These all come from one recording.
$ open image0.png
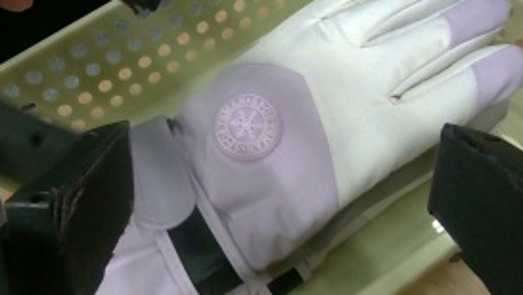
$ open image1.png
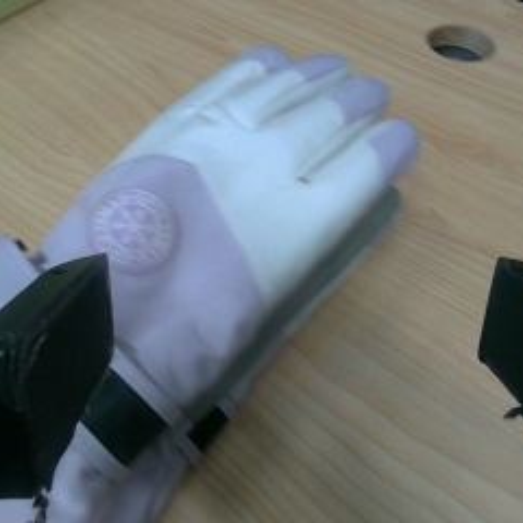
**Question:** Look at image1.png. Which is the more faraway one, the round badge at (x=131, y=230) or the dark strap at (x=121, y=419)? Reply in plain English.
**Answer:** I'd go with the round badge.

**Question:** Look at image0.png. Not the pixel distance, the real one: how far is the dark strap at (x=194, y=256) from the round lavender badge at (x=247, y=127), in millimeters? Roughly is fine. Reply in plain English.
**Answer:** The distance is about 57 millimetres.

